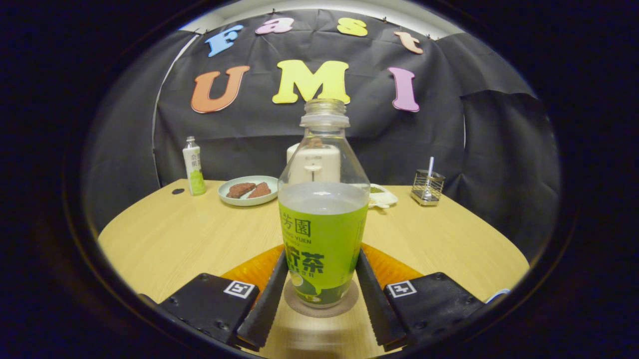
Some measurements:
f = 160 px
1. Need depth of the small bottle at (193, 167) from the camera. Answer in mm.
371 millimeters
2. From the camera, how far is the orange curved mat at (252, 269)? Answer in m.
0.091 meters
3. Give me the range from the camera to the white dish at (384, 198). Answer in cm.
41.7 centimeters
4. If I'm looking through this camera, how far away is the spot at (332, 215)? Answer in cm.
8.8 centimeters
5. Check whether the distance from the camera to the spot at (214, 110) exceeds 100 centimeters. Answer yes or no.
no
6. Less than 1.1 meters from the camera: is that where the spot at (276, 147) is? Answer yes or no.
yes
